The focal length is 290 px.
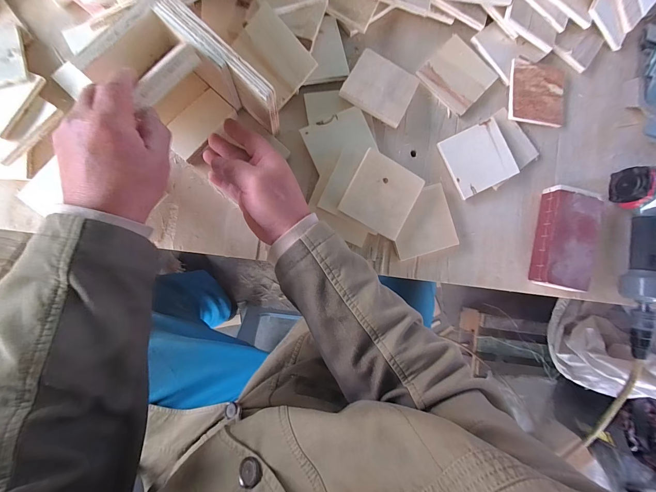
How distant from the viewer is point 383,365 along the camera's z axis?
0.944ft

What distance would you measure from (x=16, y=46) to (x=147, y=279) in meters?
0.375

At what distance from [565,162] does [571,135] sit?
0.044m

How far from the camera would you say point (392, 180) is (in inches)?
15.29

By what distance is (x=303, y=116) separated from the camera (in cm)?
41.6

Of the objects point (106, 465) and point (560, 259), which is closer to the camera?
point (106, 465)

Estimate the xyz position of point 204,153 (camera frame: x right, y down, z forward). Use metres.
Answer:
(-0.160, -0.120, 0.374)

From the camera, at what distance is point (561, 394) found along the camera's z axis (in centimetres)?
94.0

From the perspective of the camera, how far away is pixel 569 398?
0.921 meters

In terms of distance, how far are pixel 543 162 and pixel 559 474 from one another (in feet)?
1.384

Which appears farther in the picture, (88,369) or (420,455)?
(88,369)

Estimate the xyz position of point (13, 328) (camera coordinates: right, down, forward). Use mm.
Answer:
(-236, 62, 216)

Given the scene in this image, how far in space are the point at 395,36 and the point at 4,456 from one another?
2.008 feet

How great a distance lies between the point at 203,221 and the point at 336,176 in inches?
7.58

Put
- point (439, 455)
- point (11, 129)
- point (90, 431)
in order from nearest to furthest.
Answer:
point (439, 455) → point (90, 431) → point (11, 129)

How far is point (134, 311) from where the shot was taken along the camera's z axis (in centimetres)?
26.4

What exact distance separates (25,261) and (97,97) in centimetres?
14.8

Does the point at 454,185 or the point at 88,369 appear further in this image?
the point at 454,185

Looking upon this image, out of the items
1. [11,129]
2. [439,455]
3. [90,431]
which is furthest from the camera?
[11,129]

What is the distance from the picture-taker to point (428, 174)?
0.436 meters

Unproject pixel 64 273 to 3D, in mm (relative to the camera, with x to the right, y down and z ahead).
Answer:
(-210, 22, 230)

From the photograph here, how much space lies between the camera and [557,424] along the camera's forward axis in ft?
3.042

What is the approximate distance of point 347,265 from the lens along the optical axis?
31.6cm
